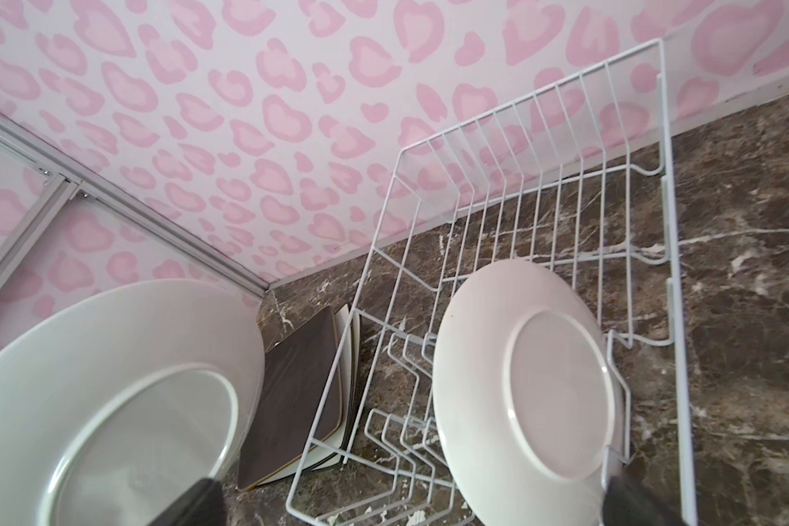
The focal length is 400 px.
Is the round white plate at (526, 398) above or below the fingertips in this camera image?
above

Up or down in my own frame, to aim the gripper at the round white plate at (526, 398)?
down

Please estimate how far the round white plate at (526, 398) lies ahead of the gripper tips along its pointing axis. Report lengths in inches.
about 5.4 in

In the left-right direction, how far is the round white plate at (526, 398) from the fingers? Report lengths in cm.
7.9 cm right

